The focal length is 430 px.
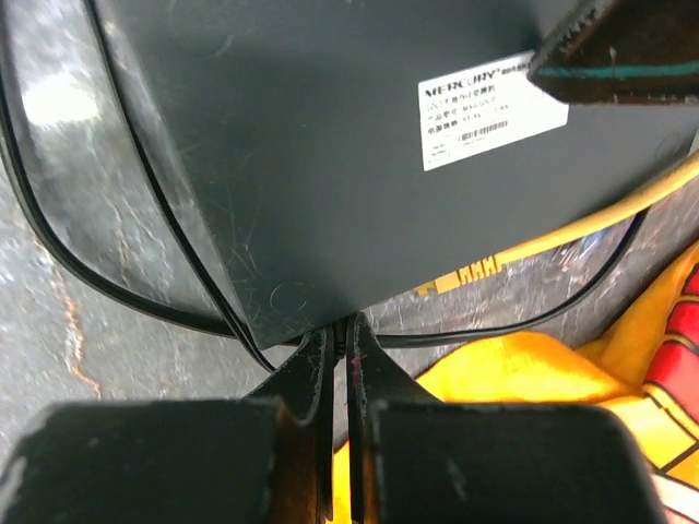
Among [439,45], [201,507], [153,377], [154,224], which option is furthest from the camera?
[153,377]

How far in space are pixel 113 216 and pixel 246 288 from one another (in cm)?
3.9

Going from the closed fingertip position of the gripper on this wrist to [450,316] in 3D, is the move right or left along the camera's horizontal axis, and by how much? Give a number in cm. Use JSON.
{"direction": "right", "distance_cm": 4.5}

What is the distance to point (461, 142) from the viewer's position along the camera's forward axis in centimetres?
10.4

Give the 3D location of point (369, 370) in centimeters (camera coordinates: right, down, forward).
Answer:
(0.5, 2.3, 9.3)

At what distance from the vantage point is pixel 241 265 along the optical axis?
103 millimetres

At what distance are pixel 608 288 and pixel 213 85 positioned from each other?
21.9cm

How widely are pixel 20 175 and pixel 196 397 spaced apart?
3.57 inches

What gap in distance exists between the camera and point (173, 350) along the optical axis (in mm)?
135

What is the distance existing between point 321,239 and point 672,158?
11.4 cm

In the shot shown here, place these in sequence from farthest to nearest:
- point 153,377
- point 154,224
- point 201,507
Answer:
point 153,377 > point 154,224 > point 201,507

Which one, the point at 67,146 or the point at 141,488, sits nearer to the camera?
the point at 141,488

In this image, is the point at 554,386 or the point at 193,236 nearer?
the point at 193,236

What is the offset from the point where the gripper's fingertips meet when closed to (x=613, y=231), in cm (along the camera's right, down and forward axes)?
(12.6, -3.5, 4.8)

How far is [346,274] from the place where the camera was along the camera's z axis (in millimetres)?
115

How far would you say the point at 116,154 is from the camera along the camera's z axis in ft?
0.335

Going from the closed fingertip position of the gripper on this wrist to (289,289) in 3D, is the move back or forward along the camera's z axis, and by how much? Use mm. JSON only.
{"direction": "back", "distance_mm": 37}

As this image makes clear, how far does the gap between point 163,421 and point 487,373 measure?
18.3 centimetres

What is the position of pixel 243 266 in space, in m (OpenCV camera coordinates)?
(-0.025, 0.001, 0.104)

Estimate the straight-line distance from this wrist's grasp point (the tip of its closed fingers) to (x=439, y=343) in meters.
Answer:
0.053

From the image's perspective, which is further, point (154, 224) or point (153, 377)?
point (153, 377)

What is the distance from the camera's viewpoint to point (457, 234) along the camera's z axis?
118 millimetres

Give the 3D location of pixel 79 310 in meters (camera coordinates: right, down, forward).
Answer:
(-0.074, 0.013, 0.117)

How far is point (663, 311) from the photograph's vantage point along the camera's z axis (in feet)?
0.675

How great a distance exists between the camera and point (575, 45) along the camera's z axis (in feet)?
0.280

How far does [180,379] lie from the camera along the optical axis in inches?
5.58

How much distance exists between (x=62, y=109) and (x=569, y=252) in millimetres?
193
